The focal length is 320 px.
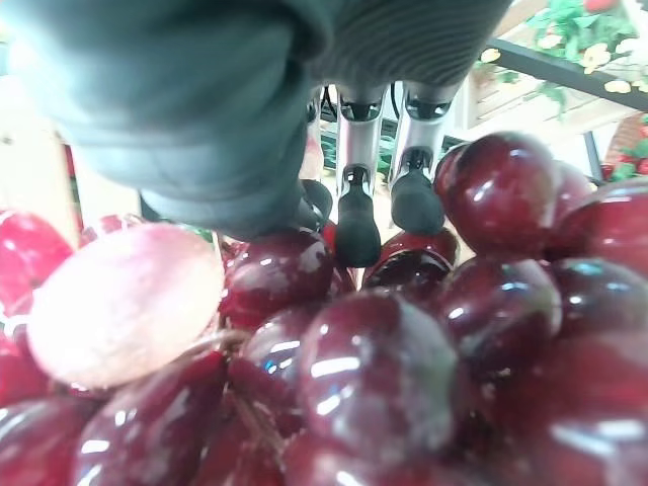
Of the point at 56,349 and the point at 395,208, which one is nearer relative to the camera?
the point at 56,349

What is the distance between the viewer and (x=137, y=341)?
0.066 m

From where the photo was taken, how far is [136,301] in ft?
0.217

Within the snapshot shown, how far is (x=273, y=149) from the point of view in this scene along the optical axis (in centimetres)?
6.5

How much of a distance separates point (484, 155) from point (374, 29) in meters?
0.049

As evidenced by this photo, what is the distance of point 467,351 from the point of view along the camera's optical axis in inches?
2.37

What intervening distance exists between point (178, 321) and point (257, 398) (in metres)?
0.024

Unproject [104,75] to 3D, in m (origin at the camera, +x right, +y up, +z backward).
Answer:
(-0.029, 0.026, -0.045)

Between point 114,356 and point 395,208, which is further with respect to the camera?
point 395,208

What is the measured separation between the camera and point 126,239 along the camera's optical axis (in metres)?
0.070

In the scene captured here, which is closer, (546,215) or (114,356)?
(114,356)

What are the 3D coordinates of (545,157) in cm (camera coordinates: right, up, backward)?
(6.7, 2.8, -9.0)

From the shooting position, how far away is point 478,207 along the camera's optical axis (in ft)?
0.306

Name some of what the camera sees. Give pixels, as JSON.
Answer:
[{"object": "red grapes", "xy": [365, 375]}]

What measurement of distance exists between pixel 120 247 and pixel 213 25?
1.85 inches

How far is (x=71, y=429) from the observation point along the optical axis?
0.063 meters

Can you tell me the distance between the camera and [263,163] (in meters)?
0.066

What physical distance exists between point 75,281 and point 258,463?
5.3cm
